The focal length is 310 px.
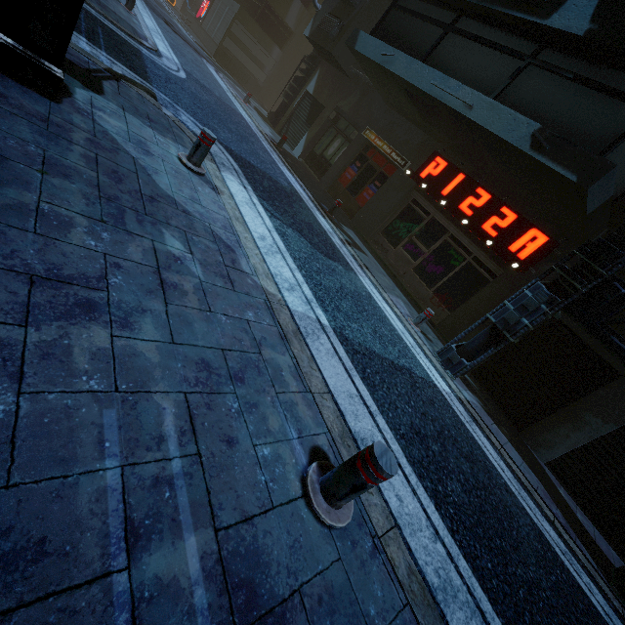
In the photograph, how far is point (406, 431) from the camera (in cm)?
390

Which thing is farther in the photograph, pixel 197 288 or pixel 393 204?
pixel 393 204

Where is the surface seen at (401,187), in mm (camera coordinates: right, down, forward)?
(3223, -4527, 11273)

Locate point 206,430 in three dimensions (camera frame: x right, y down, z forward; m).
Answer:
(-0.68, 0.76, 2.02)

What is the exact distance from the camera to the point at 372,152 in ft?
41.5

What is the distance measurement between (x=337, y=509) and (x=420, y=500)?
134 centimetres

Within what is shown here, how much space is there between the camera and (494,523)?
383 cm

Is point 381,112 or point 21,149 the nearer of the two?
point 21,149

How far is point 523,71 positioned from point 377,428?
822cm

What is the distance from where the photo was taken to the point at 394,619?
202cm

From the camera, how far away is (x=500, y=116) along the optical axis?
6.54 m

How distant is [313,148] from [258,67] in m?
14.1

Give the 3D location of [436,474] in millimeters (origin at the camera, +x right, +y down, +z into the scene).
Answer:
(1452, 1900, 3674)

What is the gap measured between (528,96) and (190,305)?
322 inches

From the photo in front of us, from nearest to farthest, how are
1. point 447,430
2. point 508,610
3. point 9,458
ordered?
point 9,458, point 508,610, point 447,430

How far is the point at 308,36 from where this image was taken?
14180 millimetres

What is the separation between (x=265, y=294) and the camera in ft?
12.4

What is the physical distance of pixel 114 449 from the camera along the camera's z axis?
5.22 feet

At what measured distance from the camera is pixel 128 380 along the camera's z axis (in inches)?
74.3

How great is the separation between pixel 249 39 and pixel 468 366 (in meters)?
26.9

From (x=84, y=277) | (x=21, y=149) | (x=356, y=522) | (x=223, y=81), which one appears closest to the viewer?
(x=84, y=277)

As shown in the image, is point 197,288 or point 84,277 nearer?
point 84,277

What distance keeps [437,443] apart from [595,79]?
734 centimetres
